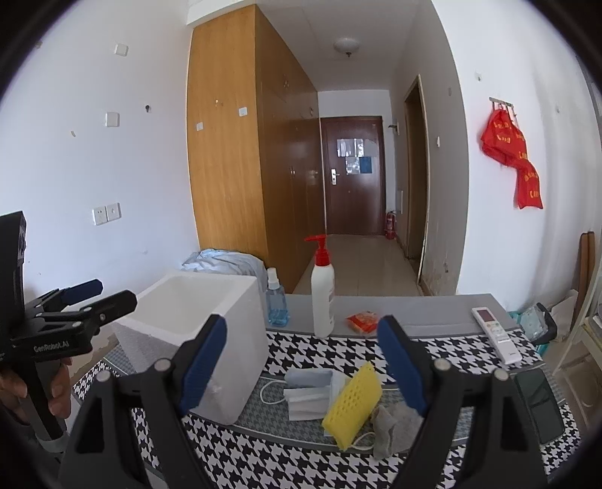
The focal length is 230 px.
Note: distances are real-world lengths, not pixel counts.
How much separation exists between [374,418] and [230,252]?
1.502 meters

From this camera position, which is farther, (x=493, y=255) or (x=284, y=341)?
(x=493, y=255)

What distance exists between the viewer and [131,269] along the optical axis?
3.473ft

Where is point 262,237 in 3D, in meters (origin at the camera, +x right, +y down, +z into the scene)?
(-0.266, -0.123, 1.541)

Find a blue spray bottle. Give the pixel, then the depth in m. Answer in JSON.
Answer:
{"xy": [277, 305], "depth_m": 0.474}

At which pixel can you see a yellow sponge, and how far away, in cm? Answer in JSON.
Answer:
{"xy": [354, 406], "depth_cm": 22.6}

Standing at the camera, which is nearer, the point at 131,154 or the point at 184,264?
the point at 131,154

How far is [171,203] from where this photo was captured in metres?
1.356

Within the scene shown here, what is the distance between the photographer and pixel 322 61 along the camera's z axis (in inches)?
82.33

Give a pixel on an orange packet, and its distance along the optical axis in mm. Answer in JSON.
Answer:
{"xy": [363, 322], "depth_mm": 439}

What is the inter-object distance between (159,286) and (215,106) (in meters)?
1.492

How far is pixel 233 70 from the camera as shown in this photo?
3.798ft

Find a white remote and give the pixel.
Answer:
(497,335)

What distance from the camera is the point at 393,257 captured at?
2813 millimetres

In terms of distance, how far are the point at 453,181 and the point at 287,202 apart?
1.333 metres

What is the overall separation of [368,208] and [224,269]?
2936mm

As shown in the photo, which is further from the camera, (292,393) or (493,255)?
(493,255)

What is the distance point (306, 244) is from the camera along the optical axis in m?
2.672

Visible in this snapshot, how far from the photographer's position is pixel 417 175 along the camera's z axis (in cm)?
233.3

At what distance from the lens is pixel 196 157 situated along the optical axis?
4.742 ft

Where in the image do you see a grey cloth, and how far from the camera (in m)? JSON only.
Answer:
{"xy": [391, 425], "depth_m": 0.193}

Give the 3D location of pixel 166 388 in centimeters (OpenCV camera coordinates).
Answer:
(-4.7, 4.6, 6.0)

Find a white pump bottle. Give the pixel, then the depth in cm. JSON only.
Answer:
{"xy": [323, 297], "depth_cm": 40.6}
